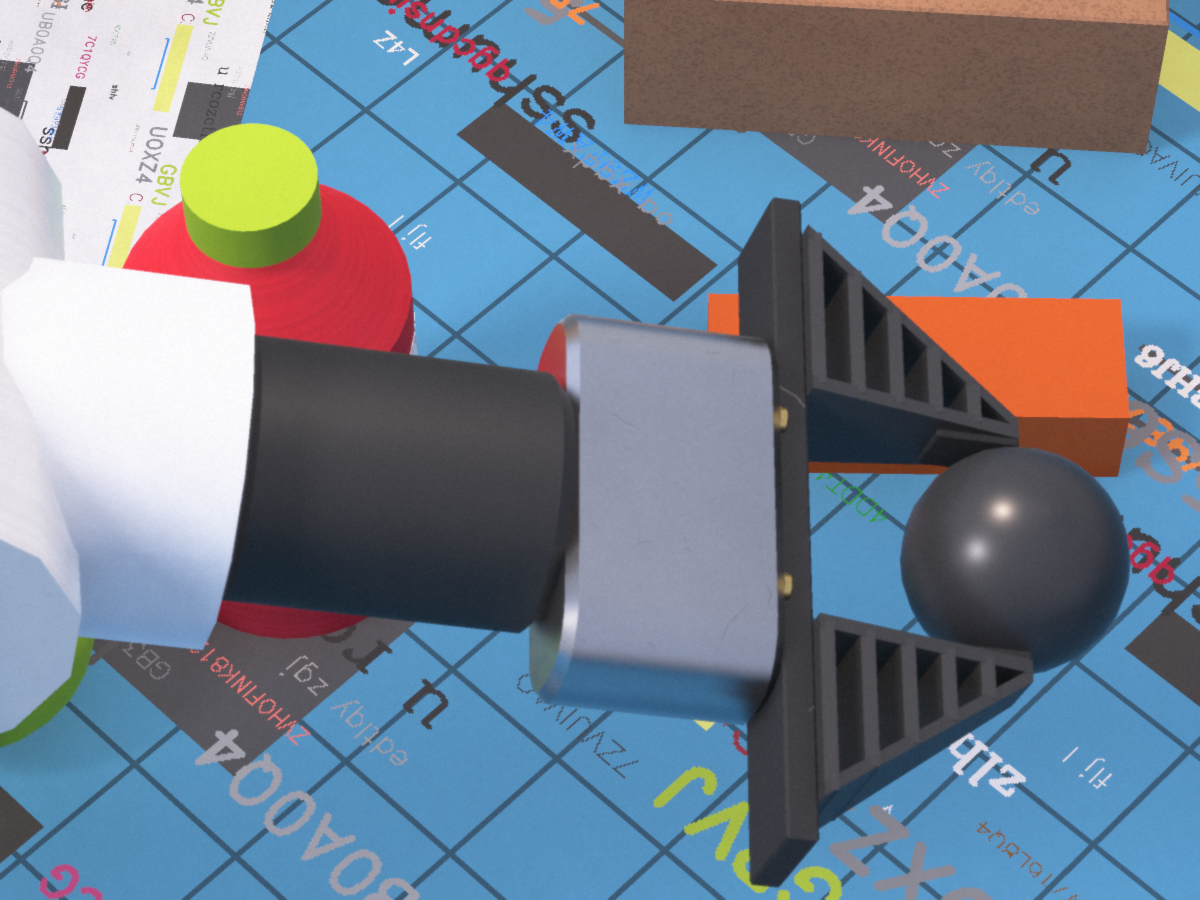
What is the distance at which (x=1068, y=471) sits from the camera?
2.244 ft

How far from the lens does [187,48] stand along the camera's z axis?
1005 millimetres

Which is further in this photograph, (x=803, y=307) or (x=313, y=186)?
(x=313, y=186)

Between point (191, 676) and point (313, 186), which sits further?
point (191, 676)

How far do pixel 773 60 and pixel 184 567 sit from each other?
371 mm

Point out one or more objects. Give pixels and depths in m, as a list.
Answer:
- ball [1016,555]: 0.672 m

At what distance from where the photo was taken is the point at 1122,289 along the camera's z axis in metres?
0.957

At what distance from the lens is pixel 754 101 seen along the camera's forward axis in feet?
3.203

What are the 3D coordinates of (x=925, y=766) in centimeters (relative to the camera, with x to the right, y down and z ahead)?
(7.7, 7.5, 87.7)

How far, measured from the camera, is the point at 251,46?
100.5cm

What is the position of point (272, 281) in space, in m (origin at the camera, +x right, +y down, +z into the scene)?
(-0.072, -0.037, 0.811)

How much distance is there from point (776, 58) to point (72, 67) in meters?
0.192

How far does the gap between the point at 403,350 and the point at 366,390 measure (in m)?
0.191

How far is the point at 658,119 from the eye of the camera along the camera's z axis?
98.5 centimetres

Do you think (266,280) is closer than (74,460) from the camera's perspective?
No

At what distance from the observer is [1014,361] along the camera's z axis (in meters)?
0.913

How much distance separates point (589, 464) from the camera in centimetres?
66.2

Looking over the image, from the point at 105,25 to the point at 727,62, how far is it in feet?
0.573
